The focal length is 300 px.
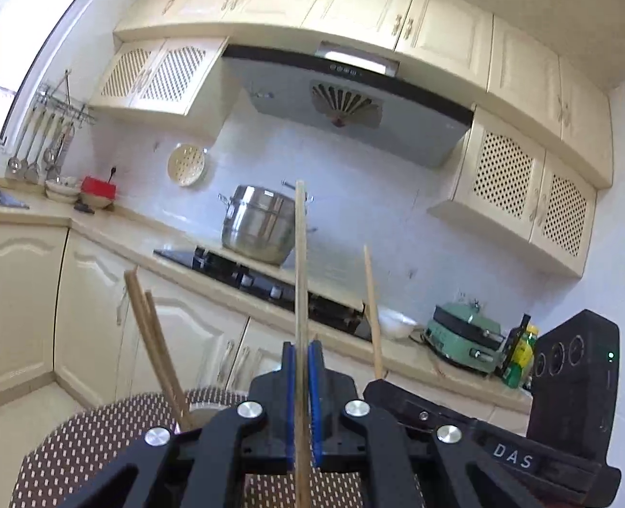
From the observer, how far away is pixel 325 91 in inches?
38.23

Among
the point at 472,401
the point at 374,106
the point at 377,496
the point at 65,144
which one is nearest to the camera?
the point at 377,496

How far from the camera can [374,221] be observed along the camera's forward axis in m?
1.292

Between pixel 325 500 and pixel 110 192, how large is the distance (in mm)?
1687

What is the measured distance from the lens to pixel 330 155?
4.316ft

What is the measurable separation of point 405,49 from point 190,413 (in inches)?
46.99

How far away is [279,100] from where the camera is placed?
1.172m

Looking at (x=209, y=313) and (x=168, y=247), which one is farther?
(x=168, y=247)

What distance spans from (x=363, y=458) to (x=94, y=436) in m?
0.341

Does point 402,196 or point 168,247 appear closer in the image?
point 168,247

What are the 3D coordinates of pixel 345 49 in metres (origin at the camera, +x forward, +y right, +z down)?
(0.943, 0.136, -0.792)

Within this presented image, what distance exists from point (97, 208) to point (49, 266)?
58.9cm

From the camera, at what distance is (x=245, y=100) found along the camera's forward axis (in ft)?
4.464

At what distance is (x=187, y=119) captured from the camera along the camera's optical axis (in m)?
1.129

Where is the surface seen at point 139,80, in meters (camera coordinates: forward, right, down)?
(1.104, -0.844, -0.893)

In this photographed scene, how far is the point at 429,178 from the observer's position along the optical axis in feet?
4.155

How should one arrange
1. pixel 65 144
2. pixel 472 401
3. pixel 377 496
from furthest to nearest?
pixel 65 144
pixel 472 401
pixel 377 496

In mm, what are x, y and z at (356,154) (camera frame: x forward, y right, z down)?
(1302, 206, -459)

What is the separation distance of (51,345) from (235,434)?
54.30 inches

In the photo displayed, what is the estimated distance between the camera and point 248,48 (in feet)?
2.785

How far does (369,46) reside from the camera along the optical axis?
35.12 inches

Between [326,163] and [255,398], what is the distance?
1.321 metres

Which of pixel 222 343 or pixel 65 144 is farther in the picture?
pixel 65 144
